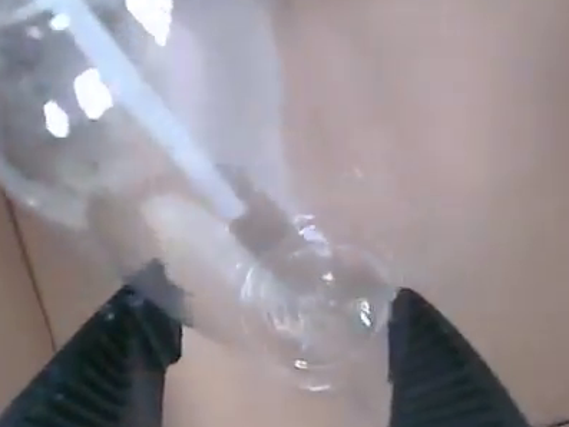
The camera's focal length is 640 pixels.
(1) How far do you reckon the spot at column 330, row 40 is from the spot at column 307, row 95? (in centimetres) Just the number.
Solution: 1.6
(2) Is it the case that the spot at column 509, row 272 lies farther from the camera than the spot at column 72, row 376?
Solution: yes
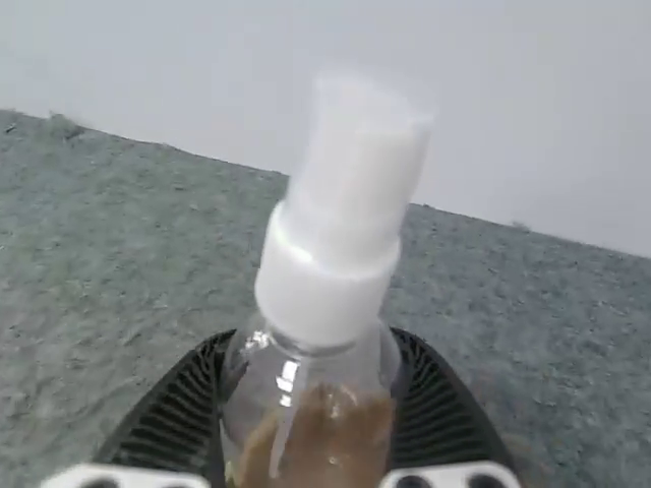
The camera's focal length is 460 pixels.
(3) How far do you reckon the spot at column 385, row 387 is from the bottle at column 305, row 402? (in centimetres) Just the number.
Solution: 1.9
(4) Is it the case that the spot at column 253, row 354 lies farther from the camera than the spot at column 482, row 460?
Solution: yes
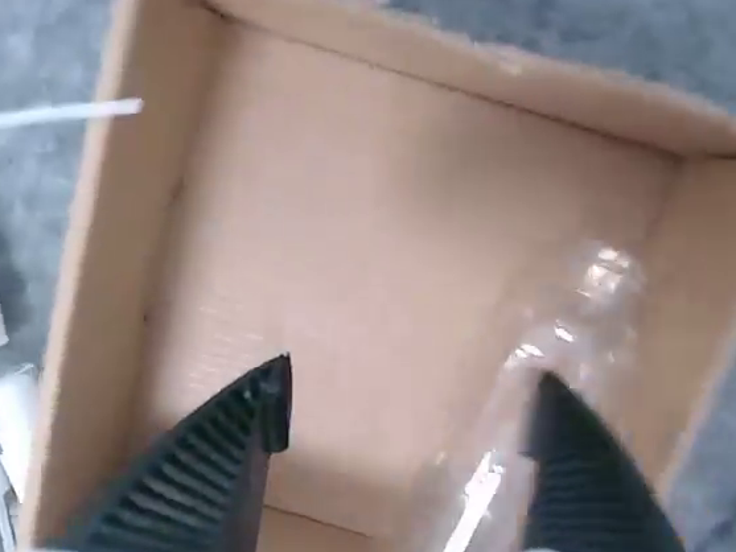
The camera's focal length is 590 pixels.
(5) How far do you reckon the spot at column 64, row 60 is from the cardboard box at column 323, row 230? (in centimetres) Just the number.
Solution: 9.6
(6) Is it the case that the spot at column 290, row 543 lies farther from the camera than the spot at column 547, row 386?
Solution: yes
